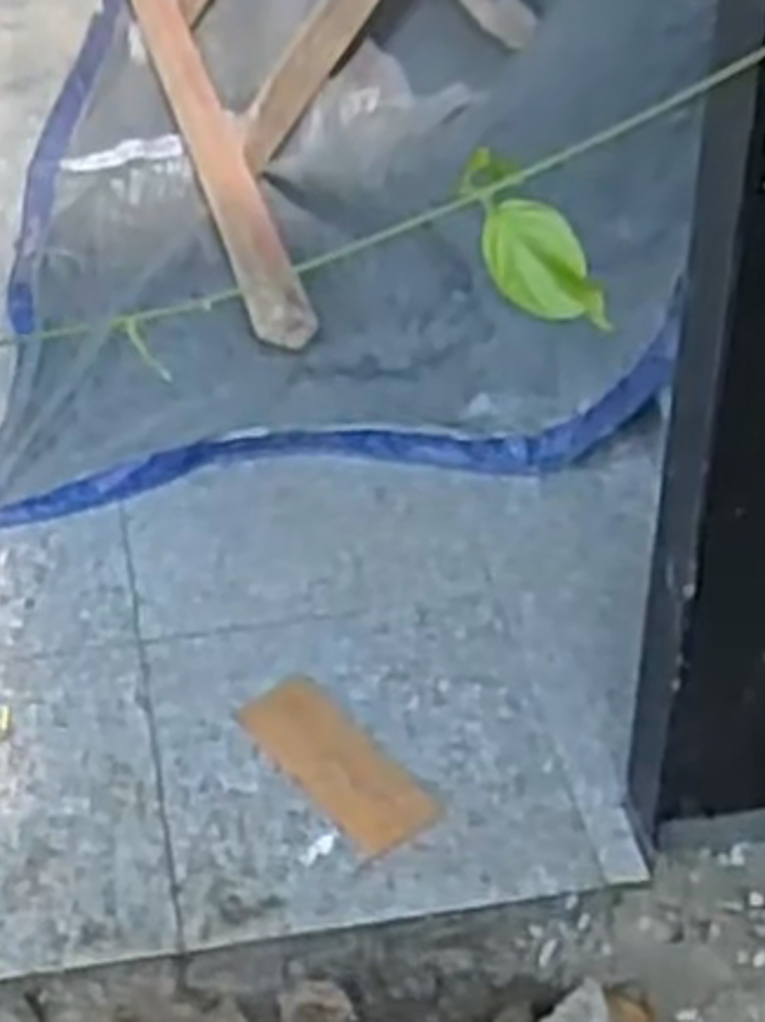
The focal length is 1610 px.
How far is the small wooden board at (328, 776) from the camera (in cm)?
163.8
